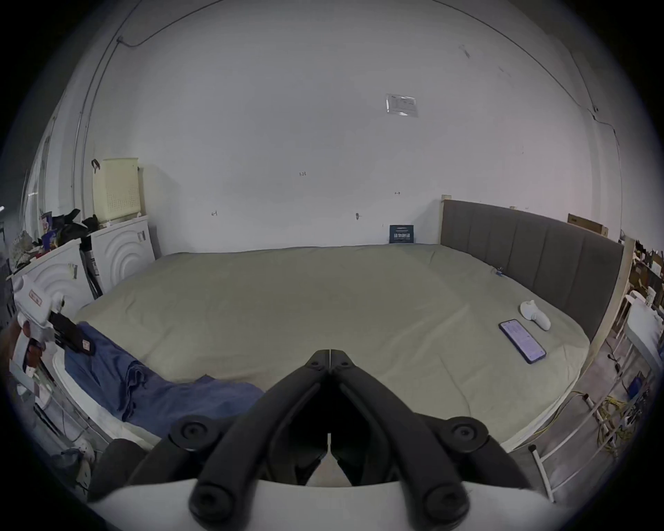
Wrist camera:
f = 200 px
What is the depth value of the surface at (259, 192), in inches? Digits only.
45.3
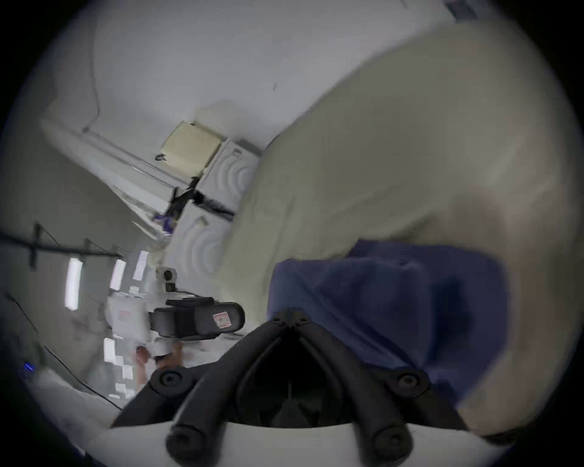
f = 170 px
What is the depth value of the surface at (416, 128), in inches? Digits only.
7.0
